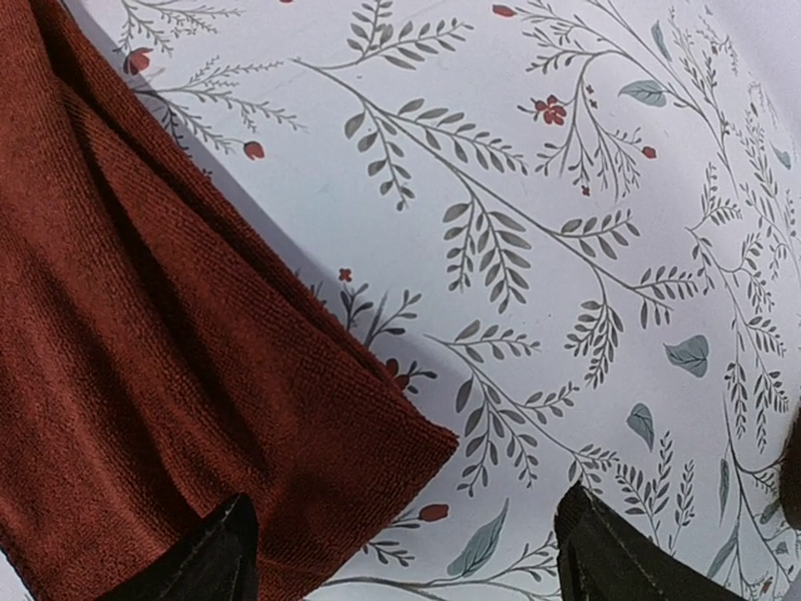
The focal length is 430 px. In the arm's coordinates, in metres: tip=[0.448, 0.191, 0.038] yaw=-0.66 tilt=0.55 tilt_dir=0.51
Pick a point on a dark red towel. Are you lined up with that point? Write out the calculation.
Dark red towel: at (177, 376)
Where the gripper would land: (392, 488)
Offset right in the image ~ -0.058 m
Offset up in the image ~ 0.034 m
Image right, in the arm's axes = (cos(yaw), sin(yaw)) = (cos(-0.66), sin(-0.66)) = (0.790, -0.613)
Image up, in the arm's axes = (-sin(yaw), cos(yaw)) = (0.613, 0.790)
Move = offset right * image right + offset up * image up = -0.058 * (0.790, -0.613) + 0.034 * (0.613, 0.790) = (-0.025, 0.062) m
Goal = tip + move = (0.448, 0.191) + (-0.025, 0.062) = (0.423, 0.253) m
Length of the move = sqrt((-0.025)**2 + 0.062**2) = 0.067 m
Lined up (within 0.02 m)? 0.067 >= 0.02, so no
